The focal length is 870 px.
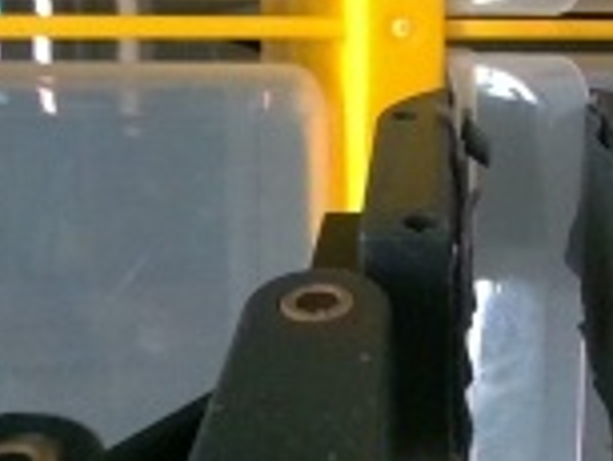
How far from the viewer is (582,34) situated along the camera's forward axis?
93mm

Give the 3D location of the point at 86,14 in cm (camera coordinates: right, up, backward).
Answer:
(-2.5, 2.5, -10.2)

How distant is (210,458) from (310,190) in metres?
0.047

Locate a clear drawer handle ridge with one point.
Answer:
[518,318]

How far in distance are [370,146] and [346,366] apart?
0.117 ft

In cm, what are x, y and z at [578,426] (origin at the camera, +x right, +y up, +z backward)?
(3.5, -2.5, -11.0)

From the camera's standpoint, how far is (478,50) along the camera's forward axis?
0.301 feet

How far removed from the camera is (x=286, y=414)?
0.198 feet

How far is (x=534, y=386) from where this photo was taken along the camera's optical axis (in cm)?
11.0

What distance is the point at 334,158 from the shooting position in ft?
0.326

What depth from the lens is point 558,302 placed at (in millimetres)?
94

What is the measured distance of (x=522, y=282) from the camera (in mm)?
93

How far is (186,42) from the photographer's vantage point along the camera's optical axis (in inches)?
4.13

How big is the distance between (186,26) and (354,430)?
0.193 feet
